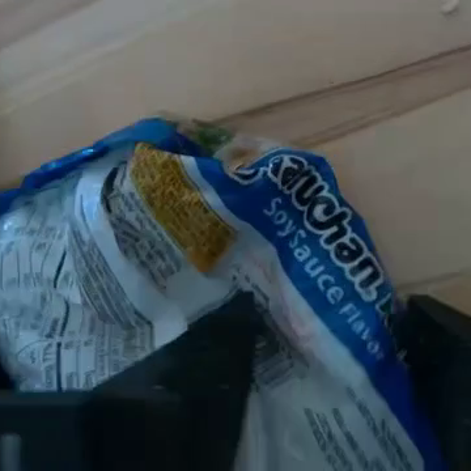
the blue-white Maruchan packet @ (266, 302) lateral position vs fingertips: Left by 1.7 centimetres.
